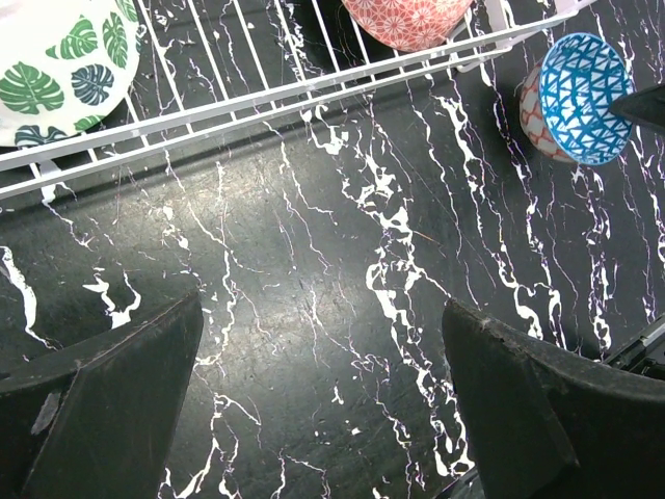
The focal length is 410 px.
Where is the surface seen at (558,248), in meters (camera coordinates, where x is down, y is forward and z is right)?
(-0.004, 0.427, 0.246)

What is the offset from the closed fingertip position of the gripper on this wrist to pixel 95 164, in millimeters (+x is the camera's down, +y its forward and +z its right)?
(-64, 57, -116)

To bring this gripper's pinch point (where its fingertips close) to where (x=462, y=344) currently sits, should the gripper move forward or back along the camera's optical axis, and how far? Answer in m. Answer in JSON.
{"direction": "back", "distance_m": 0.025}

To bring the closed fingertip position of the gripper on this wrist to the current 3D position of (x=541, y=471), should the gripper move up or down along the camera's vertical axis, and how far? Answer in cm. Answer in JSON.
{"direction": "down", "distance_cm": 2.4}

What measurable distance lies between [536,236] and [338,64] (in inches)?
10.29

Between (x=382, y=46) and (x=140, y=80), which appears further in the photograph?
(x=382, y=46)

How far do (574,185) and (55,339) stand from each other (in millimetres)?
491

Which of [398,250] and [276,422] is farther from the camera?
[398,250]

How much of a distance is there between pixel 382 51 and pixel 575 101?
0.212m

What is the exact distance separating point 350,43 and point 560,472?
0.326 m

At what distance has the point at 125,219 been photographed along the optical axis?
0.255m

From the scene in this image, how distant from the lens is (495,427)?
3.97 inches

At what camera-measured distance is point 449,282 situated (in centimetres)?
36.4

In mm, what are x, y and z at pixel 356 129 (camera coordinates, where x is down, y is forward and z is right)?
(-98, 326, 26)

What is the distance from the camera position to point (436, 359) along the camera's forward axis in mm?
357

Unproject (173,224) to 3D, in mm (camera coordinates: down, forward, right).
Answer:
(-19, 267, -100)

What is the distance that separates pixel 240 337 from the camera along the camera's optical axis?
285 millimetres

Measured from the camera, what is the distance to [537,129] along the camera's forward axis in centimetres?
35.5

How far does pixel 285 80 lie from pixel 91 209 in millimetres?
160

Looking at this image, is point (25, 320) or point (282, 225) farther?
point (282, 225)

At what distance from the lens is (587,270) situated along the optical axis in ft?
1.466

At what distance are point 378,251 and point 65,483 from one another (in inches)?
10.94

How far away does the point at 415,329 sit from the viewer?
348mm

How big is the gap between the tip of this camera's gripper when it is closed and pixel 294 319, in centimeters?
15.7

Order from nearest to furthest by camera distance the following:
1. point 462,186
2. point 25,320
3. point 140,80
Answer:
point 25,320, point 140,80, point 462,186

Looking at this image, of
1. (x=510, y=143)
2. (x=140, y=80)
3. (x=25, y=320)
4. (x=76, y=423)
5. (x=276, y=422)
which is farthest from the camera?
(x=510, y=143)

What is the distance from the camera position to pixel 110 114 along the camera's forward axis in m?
0.253
